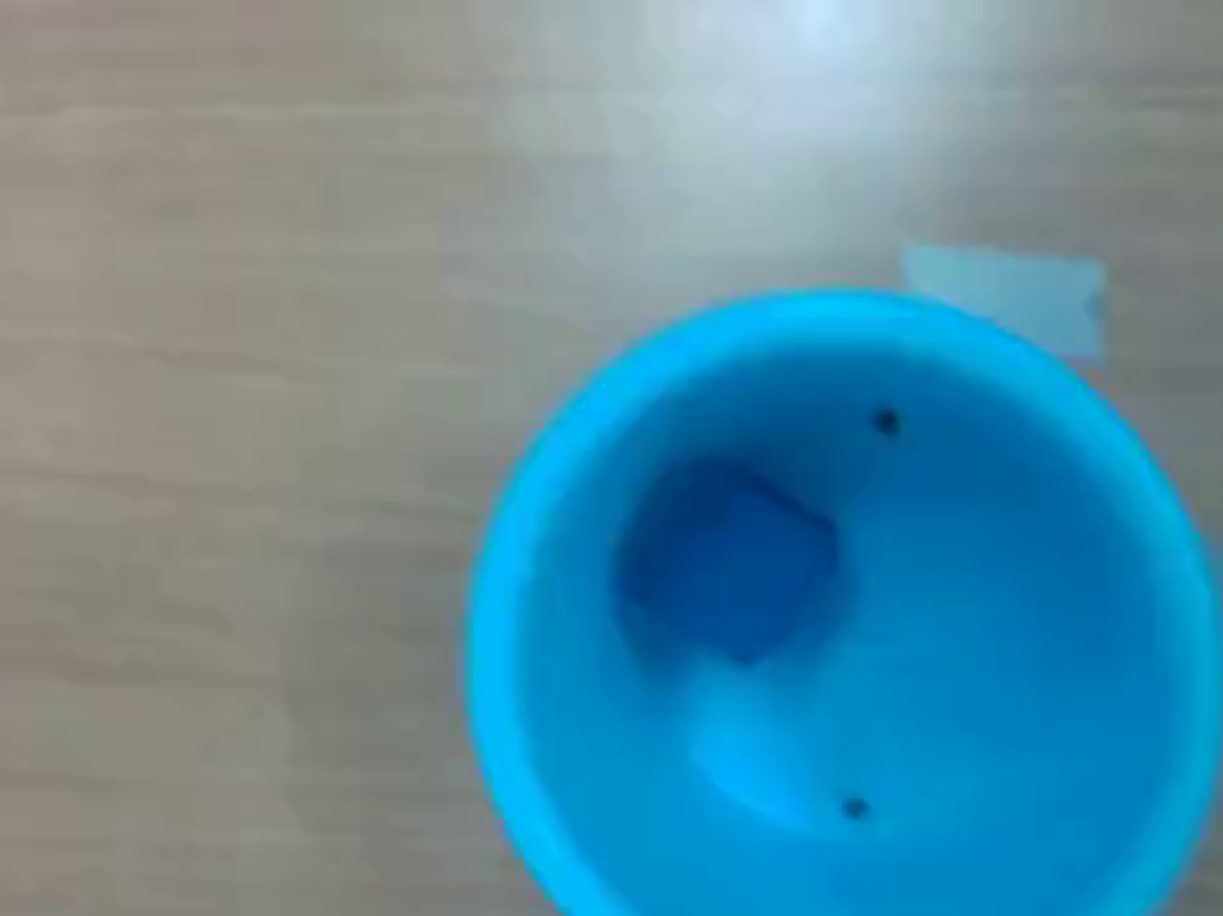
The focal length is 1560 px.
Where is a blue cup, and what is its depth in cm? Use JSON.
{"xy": [848, 666], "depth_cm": 27.4}
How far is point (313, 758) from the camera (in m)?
0.30
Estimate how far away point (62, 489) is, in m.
0.30
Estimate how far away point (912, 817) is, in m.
0.28
